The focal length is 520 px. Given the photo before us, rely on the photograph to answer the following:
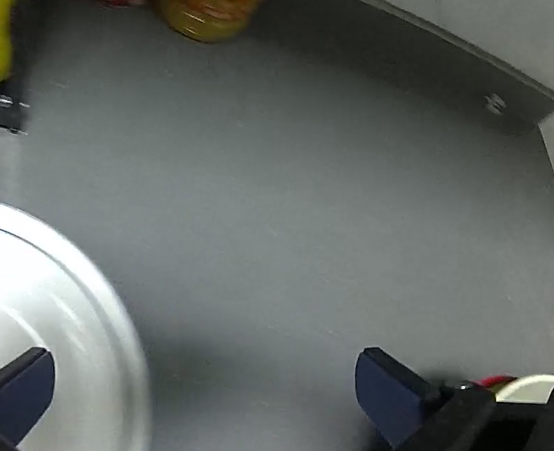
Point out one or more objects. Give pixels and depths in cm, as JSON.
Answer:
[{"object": "grey counter", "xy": [283, 198], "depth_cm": 38.0}]

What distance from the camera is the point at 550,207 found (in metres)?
0.575

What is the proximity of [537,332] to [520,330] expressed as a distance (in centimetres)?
3.0

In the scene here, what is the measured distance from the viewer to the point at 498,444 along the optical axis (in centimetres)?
8.8

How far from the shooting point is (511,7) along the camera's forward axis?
1.463ft

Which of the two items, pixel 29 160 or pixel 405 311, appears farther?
pixel 405 311

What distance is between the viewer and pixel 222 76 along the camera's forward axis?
1.324ft

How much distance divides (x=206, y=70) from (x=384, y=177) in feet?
0.562

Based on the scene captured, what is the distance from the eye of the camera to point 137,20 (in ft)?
1.273

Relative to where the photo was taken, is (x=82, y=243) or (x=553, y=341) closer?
(x=82, y=243)

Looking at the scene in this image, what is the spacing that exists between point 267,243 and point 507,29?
335 mm

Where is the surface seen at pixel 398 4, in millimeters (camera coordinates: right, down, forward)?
(115, -202, 452)

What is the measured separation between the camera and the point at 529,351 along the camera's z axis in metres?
0.448

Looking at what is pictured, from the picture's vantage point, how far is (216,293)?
322 millimetres

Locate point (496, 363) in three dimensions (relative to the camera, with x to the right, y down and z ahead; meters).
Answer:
(0.190, 0.117, 0.419)

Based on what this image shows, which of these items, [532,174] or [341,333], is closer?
[341,333]

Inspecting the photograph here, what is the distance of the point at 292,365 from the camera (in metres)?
0.326

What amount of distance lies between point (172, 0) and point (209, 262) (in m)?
0.194
